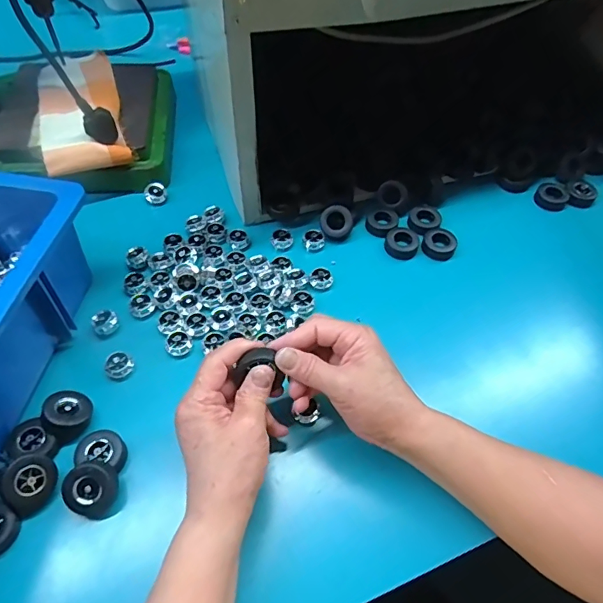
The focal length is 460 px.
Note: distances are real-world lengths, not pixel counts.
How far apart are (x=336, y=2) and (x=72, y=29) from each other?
657 mm

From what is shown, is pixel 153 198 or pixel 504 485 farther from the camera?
pixel 153 198

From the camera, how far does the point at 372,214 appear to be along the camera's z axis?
55.3cm

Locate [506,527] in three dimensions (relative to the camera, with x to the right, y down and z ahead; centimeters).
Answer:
(14.4, 16.0, 32.7)

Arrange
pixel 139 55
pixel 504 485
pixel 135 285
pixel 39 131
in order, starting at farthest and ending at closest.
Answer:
pixel 139 55 → pixel 39 131 → pixel 135 285 → pixel 504 485

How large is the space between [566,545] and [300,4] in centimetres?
44.4

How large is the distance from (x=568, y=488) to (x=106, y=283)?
1.447ft

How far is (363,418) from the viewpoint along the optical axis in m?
0.338

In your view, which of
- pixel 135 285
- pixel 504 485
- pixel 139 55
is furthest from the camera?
pixel 139 55

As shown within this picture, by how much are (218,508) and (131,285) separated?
0.263m

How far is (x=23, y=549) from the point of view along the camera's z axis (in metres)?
0.342

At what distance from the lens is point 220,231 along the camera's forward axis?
0.528m

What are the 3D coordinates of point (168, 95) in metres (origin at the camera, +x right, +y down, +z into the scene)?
(-0.191, -0.297, 0.668)

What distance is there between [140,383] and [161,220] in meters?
0.212

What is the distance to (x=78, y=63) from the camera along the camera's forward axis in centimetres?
60.4

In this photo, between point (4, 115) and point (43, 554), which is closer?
point (43, 554)

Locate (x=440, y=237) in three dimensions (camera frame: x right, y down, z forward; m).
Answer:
(0.160, -0.074, 0.533)

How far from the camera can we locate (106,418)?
0.400 metres

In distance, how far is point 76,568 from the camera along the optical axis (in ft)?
1.122

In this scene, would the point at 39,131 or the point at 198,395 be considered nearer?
the point at 198,395

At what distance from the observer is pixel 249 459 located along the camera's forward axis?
12.31 inches

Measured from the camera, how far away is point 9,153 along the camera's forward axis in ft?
1.819

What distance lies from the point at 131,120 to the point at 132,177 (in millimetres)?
80
